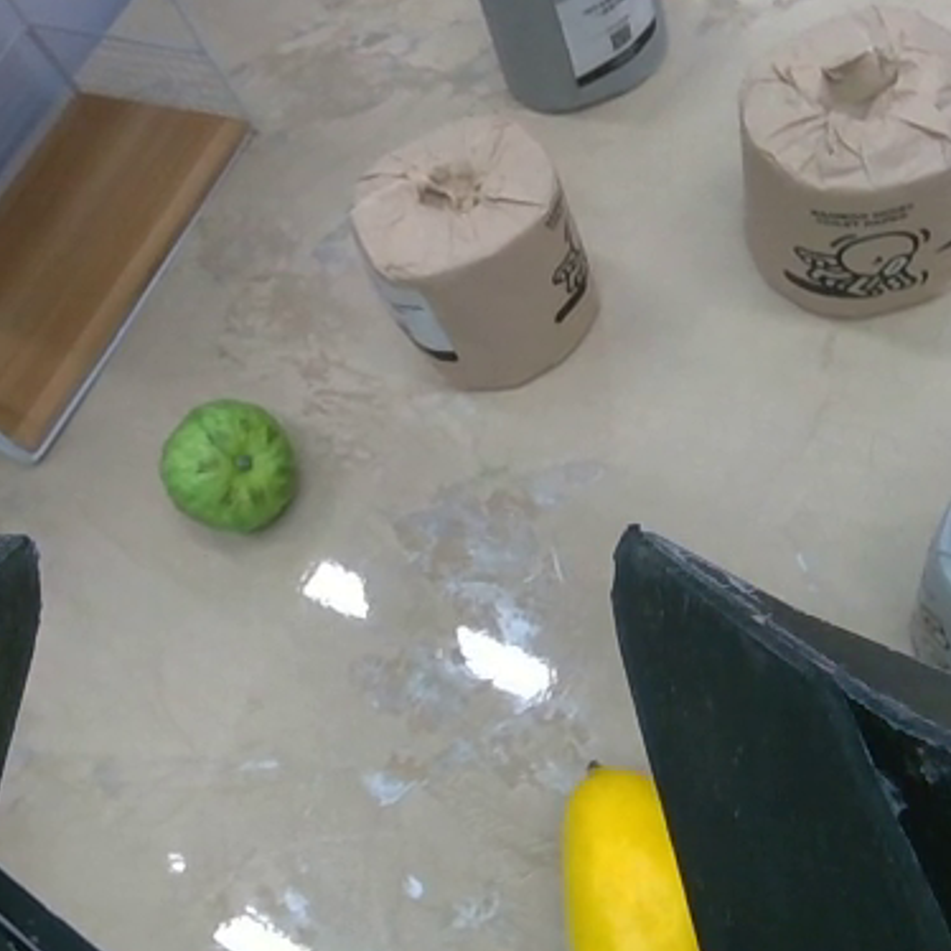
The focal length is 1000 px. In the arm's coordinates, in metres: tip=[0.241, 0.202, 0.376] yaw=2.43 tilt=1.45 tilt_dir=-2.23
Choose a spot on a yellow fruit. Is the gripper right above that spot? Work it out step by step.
Yellow fruit: pixel (634, 901)
Going straight down, the gripper lands at: (615, 865)
Error right in the image ≈ 0.005 m
Error up in the image ≈ -0.013 m
Image right, in the arm's axes = (cos(yaw), sin(yaw)) = (cos(2.43), sin(2.43)) = (-0.757, 0.653)
Image up, in the arm's axes = (-sin(yaw), cos(yaw)) = (-0.653, -0.757)
Move = error right × image right + error up × image up = 0.005 × (-0.757, 0.653) + (-0.013) × (-0.653, -0.757) = (0.005, 0.013) m
New position = tip + move = (0.241, 0.202) + (0.005, 0.013) = (0.246, 0.215) m
Length of the move = √(0.005² + 0.013²) = 0.014 m
Lined up (within 0.02 m)? 0.014 < 0.02, so yes
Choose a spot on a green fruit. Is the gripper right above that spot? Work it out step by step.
Green fruit: pixel (230, 461)
Going straight down, the gripper lands at: (615, 865)
Error right in the image ≈ -0.170 m
Error up in the image ≈ 0.210 m
Image right, in the arm's axes = (cos(yaw), sin(yaw)) = (cos(2.43), sin(2.43)) = (-0.757, 0.653)
Image up, in the arm's axes = (-sin(yaw), cos(yaw)) = (-0.653, -0.757)
Move = error right × image right + error up × image up = -0.170 × (-0.757, 0.653) + 0.210 × (-0.653, -0.757) = (-0.008, -0.270) m
New position = tip + move = (0.241, 0.202) + (-0.008, -0.270) = (0.233, -0.068) m
Length of the move = √((-0.008)² + (-0.270)²) = 0.270 m
Lined up (within 0.02 m)? 0.270 ≥ 0.02, so no
